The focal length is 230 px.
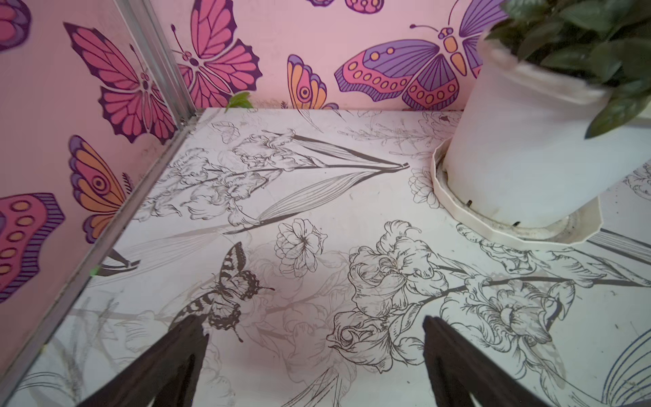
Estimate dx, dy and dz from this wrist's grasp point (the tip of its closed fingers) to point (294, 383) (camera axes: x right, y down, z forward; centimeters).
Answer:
(-1.6, 7.9, 7.6)

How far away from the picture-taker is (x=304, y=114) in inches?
15.75

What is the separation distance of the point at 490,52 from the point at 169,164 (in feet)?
1.27

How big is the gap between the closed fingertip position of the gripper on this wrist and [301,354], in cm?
11.0

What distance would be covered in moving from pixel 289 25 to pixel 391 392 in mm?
433

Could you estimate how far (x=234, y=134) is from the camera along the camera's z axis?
37.3 centimetres

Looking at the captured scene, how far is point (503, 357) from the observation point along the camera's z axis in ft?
0.58

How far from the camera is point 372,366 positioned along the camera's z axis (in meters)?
0.18

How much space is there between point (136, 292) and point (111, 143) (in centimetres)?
21.4

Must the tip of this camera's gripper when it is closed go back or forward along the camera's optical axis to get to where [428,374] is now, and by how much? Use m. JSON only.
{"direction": "back", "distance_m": 0.026}

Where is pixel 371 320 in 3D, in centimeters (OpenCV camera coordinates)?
(4.7, 9.7, 19.6)

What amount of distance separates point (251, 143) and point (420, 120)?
0.908ft

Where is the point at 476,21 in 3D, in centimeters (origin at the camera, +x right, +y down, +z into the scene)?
(22.9, -23.8, 32.6)

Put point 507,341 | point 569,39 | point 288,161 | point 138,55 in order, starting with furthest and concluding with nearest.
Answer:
point 138,55 → point 288,161 → point 507,341 → point 569,39

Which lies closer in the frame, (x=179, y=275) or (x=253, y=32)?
(x=179, y=275)

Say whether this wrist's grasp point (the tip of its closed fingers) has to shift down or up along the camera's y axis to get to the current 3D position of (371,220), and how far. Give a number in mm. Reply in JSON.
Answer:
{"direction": "up", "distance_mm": 28}

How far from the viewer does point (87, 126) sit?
0.930ft

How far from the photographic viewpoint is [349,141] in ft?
1.15

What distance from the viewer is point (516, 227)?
0.783 ft

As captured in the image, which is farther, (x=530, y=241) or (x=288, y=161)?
(x=288, y=161)

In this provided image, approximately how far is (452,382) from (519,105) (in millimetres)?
201

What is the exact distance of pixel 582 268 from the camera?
21.7 centimetres

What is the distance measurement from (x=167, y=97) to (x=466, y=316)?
0.52 meters

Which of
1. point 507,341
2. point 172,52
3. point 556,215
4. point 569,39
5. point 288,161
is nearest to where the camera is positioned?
point 569,39

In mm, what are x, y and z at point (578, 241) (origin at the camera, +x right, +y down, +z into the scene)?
(248, 37, 215)

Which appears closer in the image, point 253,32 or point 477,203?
point 477,203

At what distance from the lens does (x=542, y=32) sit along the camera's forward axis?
0.470 ft
